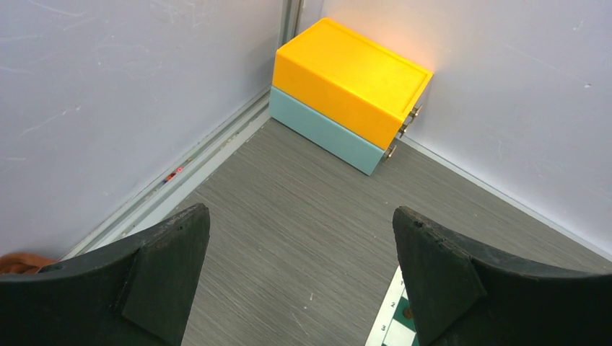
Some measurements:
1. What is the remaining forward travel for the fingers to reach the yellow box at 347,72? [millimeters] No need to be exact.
369 millimetres
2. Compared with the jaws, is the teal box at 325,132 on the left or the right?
right
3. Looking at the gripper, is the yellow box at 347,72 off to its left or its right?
right
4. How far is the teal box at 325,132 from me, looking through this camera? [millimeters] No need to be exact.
559 millimetres
